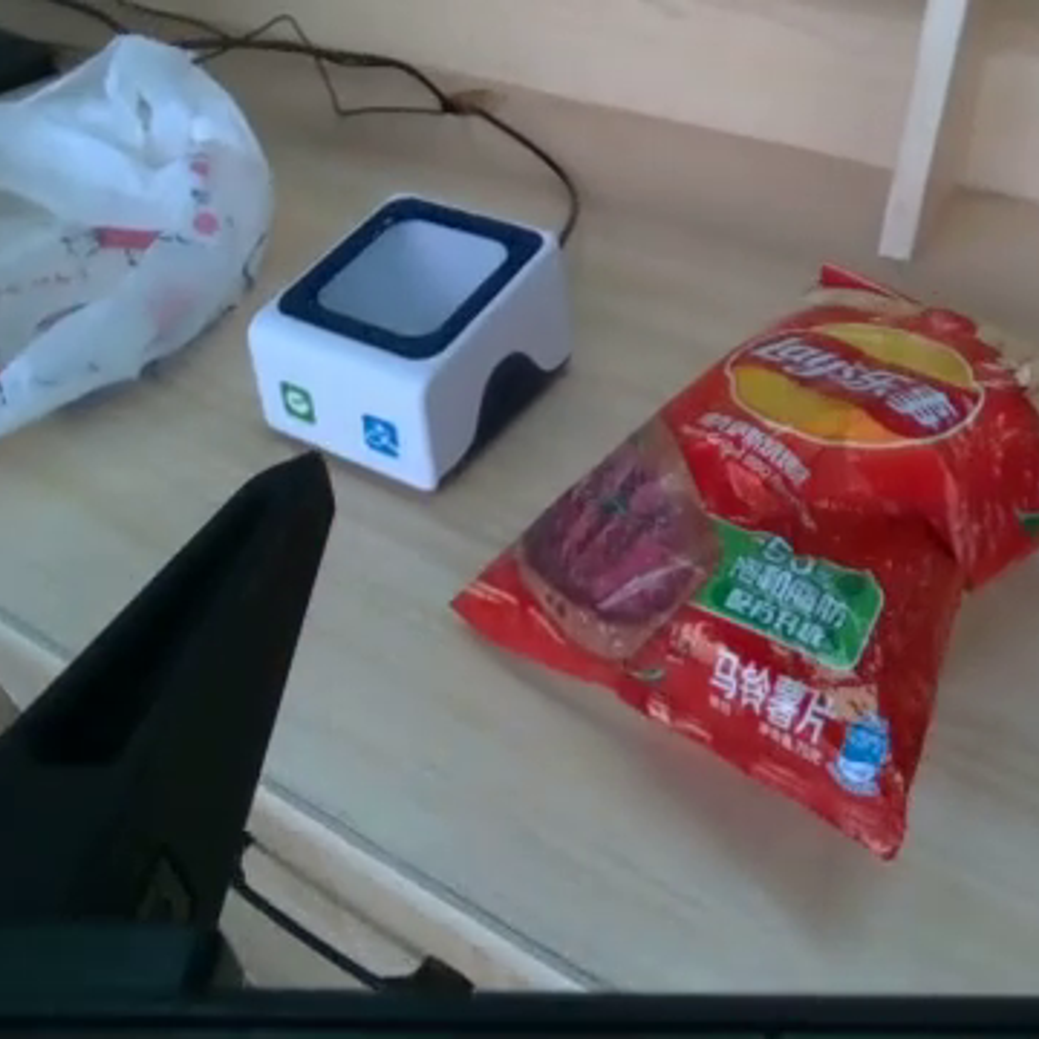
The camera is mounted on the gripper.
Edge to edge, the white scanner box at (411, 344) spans 13.4 cm.
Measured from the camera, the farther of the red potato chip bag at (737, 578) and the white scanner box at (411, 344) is the white scanner box.
